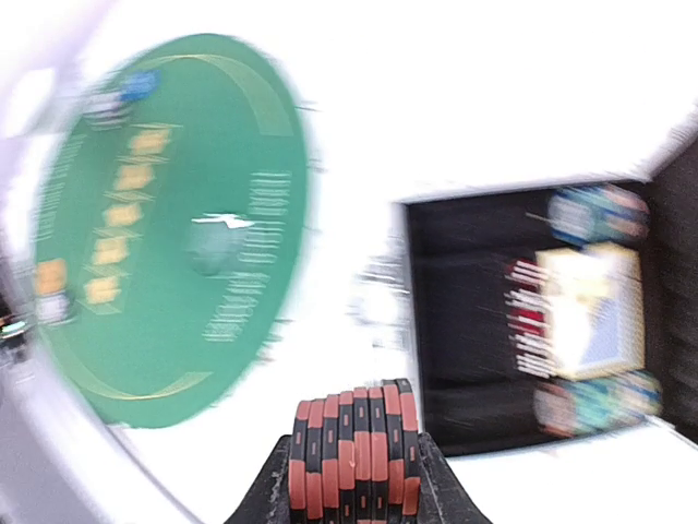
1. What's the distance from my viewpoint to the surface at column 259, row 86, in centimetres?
36.8 centimetres.
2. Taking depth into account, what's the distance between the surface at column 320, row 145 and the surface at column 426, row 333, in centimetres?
19.5 centimetres.
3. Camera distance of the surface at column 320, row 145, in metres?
0.337 metres.
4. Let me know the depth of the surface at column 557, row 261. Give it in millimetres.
245 millimetres.
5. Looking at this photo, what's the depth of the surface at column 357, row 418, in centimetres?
7.6 centimetres.
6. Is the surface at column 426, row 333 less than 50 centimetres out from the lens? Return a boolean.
True
